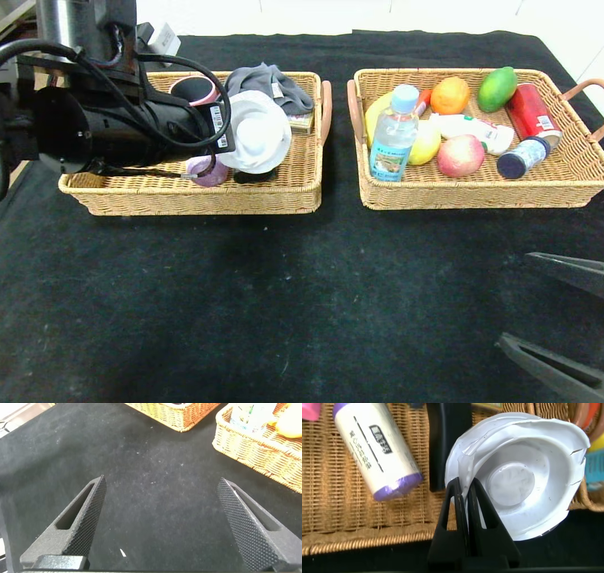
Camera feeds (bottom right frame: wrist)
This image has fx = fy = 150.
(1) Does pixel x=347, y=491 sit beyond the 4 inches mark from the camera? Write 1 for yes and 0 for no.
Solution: 1
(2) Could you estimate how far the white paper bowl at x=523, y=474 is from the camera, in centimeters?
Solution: 12.1 centimeters
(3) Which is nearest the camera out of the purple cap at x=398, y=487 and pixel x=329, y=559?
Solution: The purple cap at x=398, y=487
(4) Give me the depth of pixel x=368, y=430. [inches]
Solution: 6.4 inches
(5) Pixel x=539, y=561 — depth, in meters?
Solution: 0.262 meters
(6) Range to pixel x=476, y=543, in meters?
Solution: 0.070 meters
